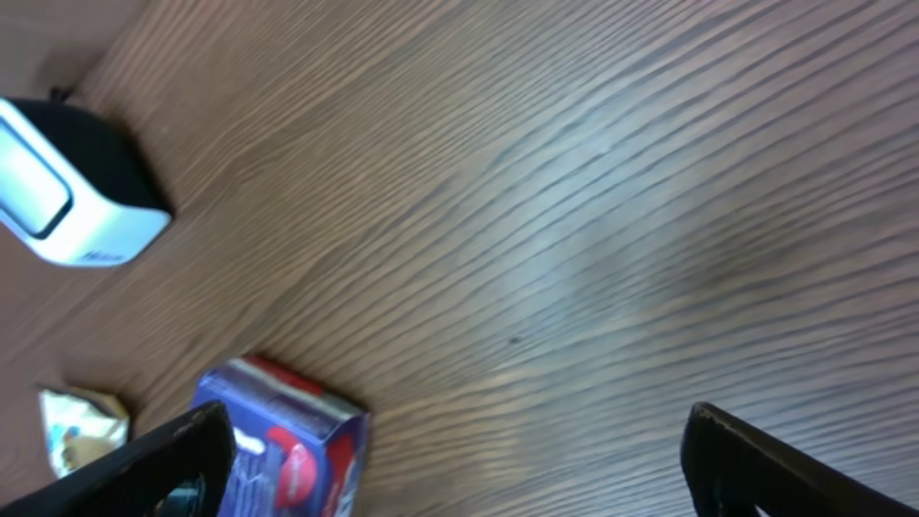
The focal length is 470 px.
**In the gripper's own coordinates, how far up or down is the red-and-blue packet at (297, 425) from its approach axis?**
Down by 15.0 centimeters

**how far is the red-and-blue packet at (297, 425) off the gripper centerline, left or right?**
Left by 10.1 centimeters

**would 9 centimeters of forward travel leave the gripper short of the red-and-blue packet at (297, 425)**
Yep

